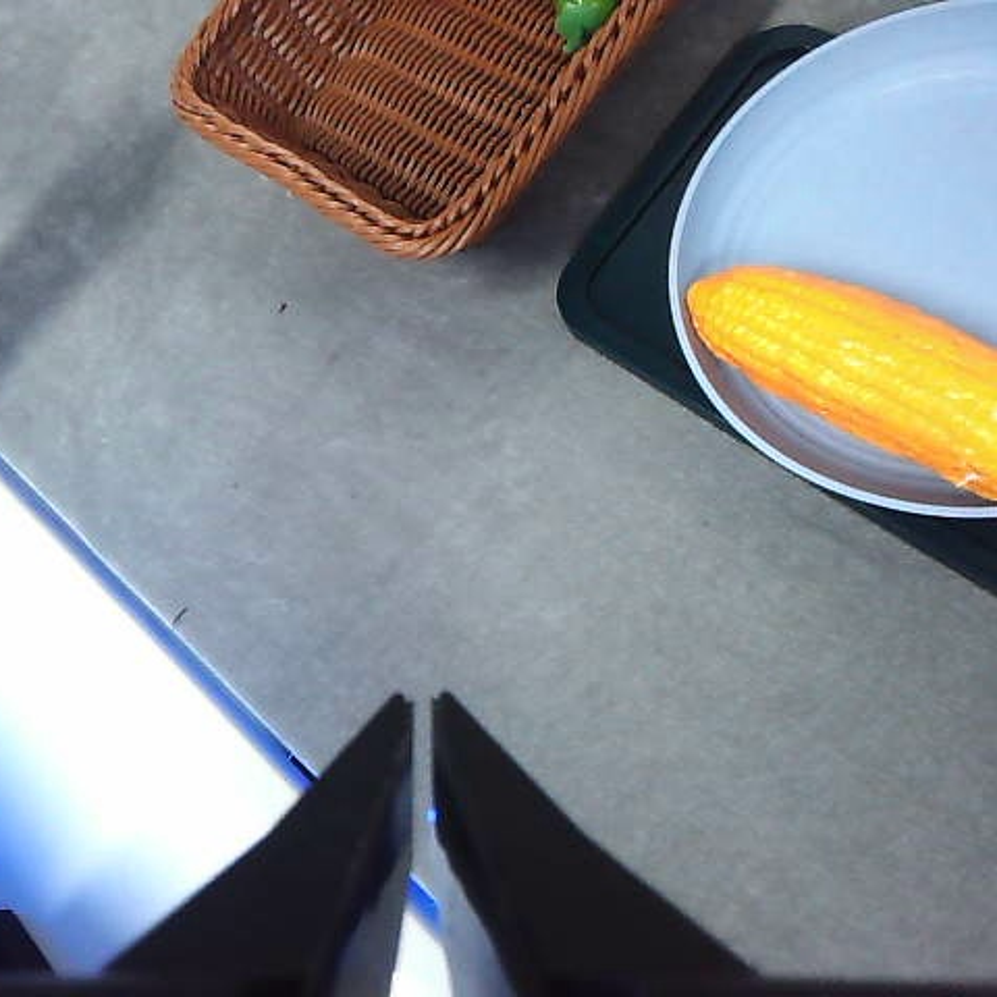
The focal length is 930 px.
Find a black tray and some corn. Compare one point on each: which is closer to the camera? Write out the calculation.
Black tray: pixel (615, 279), depth ≈ 40.2 cm
Corn: pixel (887, 372), depth ≈ 30.8 cm
Comparison: 30.8 < 40.2
Closer: corn
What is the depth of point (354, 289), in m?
0.454
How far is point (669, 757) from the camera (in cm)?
34.0
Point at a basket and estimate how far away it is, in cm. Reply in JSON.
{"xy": [408, 115], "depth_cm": 46.7}
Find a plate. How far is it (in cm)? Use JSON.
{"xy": [896, 165], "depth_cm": 36.7}
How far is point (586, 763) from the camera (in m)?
0.349
